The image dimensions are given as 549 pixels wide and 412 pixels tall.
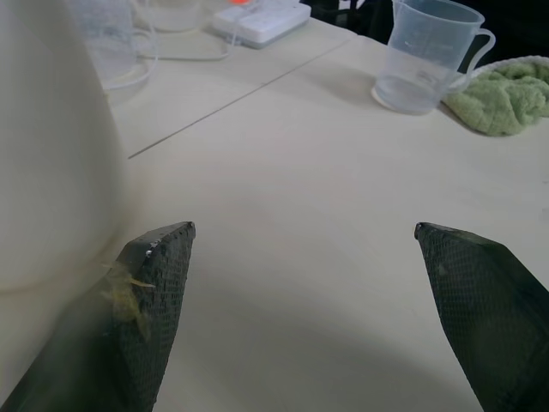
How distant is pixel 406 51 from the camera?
14.58 inches

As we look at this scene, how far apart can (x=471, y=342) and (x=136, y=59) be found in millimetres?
462

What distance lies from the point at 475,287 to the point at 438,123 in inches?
15.60

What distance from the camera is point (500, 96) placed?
395mm

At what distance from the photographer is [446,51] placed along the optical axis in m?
0.351

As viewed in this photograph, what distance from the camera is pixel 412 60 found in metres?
0.372

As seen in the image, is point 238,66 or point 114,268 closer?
point 114,268

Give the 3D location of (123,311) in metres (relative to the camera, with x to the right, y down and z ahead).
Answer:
(-0.025, 0.017, 0.057)

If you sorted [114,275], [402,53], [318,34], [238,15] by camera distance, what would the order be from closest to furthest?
[114,275]
[402,53]
[238,15]
[318,34]

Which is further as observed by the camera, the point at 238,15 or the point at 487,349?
the point at 238,15

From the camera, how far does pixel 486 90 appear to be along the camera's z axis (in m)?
0.404

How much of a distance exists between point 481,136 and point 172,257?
44.6 cm

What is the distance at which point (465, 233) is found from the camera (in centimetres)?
8.4

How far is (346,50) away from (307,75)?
13.7 centimetres

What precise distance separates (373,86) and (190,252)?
1.413 ft

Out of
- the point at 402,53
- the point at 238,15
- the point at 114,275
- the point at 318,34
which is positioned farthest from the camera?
the point at 318,34

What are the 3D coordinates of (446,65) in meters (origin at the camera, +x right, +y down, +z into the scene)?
(0.190, -0.158, 0.365)

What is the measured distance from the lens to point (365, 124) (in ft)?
1.256

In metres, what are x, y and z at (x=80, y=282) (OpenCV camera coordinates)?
(-0.118, 0.045, 0.204)

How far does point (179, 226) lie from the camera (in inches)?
3.72

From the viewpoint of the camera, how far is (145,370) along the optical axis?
6.3cm

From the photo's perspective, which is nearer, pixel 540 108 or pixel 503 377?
pixel 503 377

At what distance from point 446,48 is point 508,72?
13.8cm
